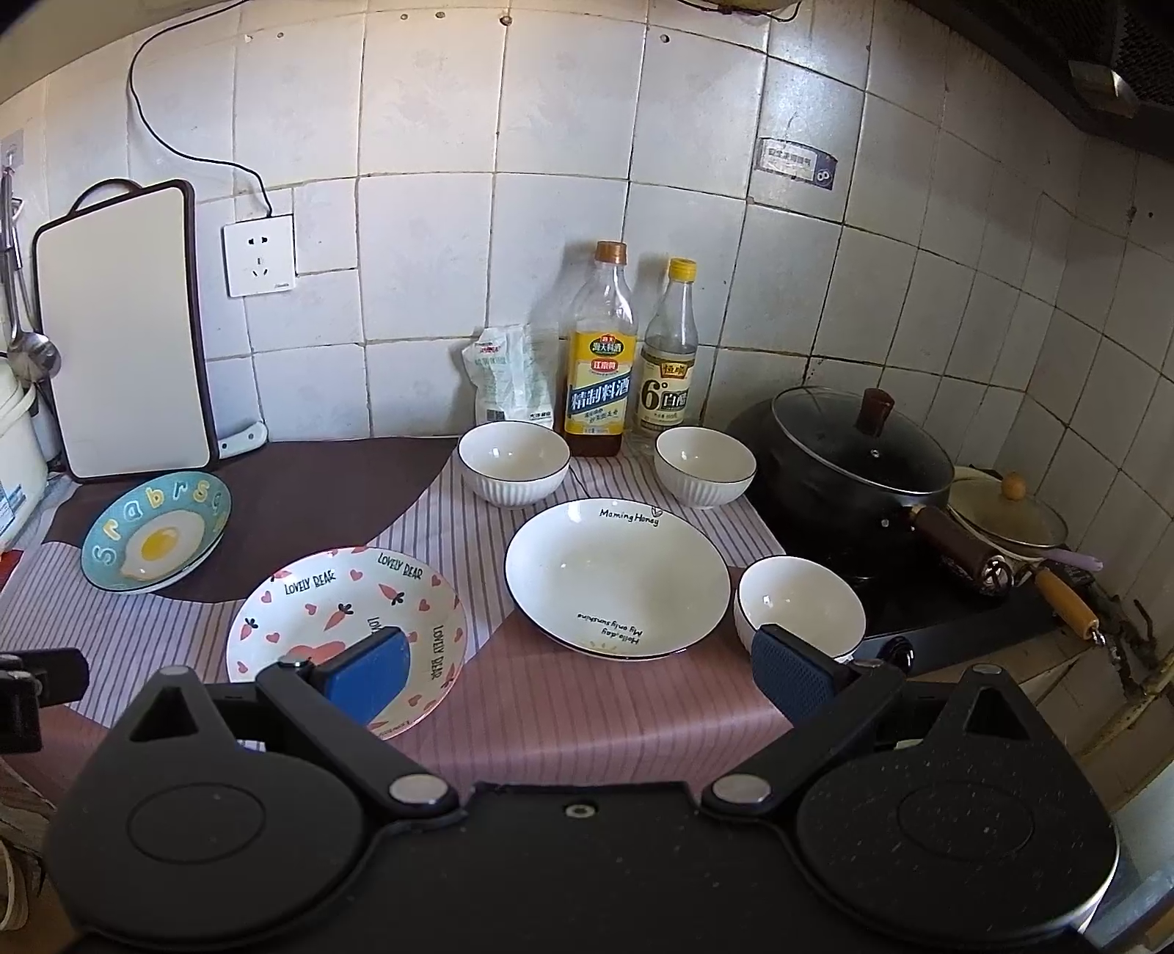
Q: Which is nearer to the camera, would you say: the pink rabbit plate at (333, 617) or the white plate at (616, 576)?
A: the pink rabbit plate
Q: The white plate at (616, 576) — how wide is it in reality?
A: 20.1 centimetres
Q: What's the length of the vector from the lidded black pot at (859, 459) to the bag at (511, 374)?
A: 41.3 centimetres
Q: Of the bag and the blue egg plate at (156, 543), which is a longer way from the camera?
A: the bag
